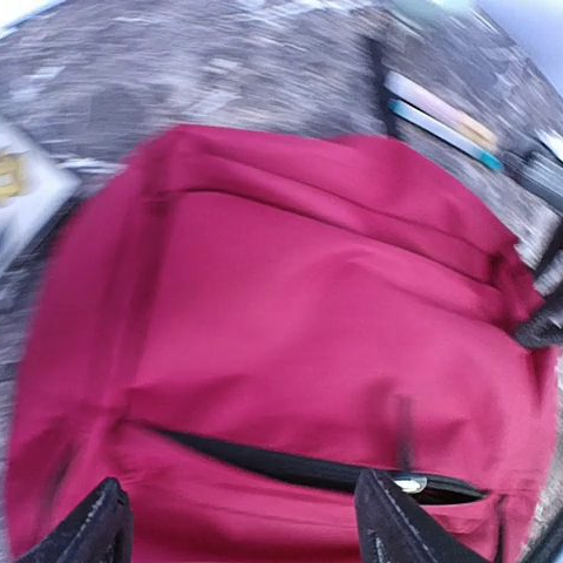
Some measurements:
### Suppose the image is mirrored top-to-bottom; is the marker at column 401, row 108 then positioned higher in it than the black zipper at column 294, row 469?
No.

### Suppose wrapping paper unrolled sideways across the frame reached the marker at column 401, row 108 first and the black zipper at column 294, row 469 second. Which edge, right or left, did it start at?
Right.

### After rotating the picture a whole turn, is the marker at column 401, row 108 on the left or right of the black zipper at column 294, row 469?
Right.

